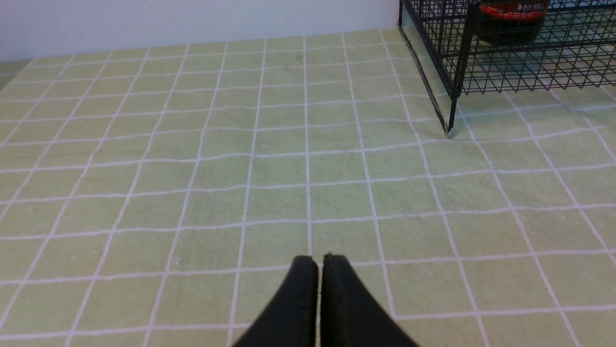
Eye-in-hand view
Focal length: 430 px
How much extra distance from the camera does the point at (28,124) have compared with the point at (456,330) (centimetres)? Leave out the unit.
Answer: 18.5
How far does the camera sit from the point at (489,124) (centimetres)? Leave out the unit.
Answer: 39.5
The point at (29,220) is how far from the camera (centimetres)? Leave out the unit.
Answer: 33.3
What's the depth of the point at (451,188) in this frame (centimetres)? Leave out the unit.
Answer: 33.6
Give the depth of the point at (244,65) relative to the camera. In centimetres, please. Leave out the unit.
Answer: 50.3
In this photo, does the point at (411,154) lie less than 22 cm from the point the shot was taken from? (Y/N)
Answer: N
